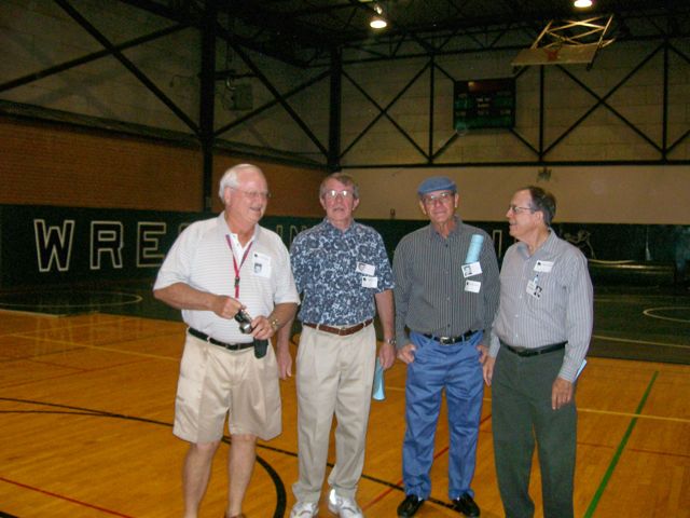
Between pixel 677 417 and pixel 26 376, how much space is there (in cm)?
569

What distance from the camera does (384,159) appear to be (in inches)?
814

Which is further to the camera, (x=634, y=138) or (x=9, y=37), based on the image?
(x=634, y=138)

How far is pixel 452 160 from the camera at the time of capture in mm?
19750

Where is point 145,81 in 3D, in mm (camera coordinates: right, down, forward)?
(-4378, -3883, 15289)

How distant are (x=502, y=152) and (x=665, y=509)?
53.5ft

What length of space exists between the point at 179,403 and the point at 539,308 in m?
1.63

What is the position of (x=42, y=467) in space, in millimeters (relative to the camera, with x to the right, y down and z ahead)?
(-1790, 1235, 4133)

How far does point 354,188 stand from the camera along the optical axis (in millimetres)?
3516

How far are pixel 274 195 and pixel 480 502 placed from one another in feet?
52.1

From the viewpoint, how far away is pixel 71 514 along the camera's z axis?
3475 mm

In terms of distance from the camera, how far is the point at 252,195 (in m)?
3.11

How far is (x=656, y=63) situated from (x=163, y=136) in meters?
12.2

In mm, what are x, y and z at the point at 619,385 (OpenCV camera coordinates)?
(2614, 1207, 6652)

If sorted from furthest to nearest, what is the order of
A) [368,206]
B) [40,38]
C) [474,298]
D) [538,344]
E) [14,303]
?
[368,206]
[40,38]
[14,303]
[474,298]
[538,344]

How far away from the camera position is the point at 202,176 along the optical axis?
54.7 feet

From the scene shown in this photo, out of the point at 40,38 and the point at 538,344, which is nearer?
the point at 538,344

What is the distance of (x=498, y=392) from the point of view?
3.18m

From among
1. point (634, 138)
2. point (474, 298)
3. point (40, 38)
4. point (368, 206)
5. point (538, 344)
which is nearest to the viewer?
point (538, 344)

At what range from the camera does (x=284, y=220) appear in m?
19.2

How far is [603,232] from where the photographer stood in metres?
18.1

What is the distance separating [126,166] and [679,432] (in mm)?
12380

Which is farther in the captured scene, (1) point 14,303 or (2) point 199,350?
(1) point 14,303
